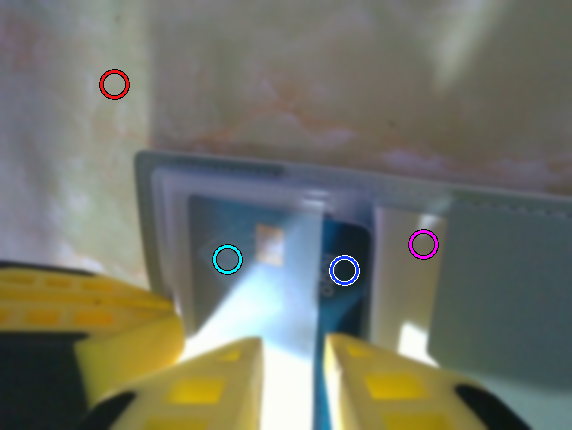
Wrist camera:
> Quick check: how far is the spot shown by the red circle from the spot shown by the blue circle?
0.108 m.
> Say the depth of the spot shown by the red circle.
0.128 m.
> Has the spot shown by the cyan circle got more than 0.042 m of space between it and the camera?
Yes.
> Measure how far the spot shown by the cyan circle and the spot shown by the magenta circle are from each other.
0.055 m.
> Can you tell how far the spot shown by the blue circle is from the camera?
0.086 m.
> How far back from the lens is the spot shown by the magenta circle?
0.080 m.
